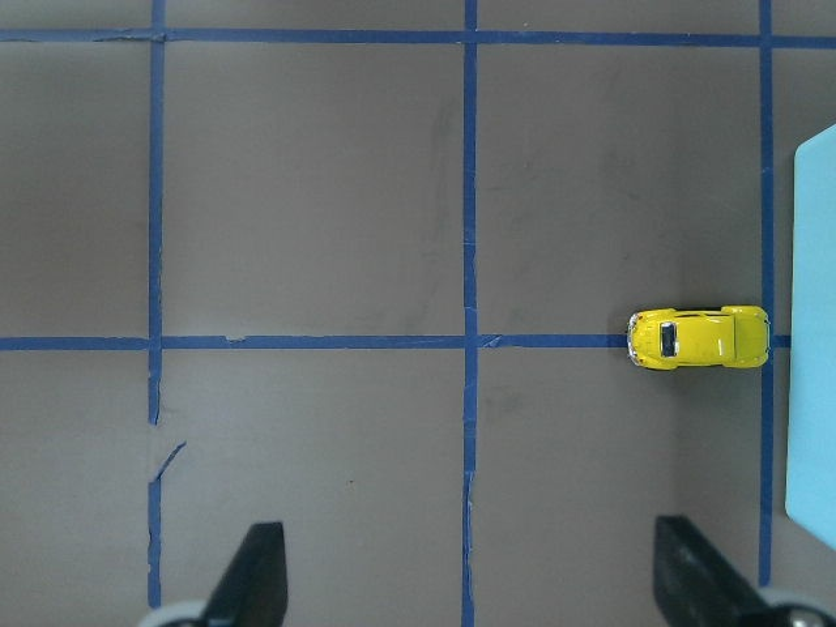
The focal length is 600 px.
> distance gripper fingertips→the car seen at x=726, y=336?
The fingertips are 35.5 centimeters from the car seen at x=726, y=336.
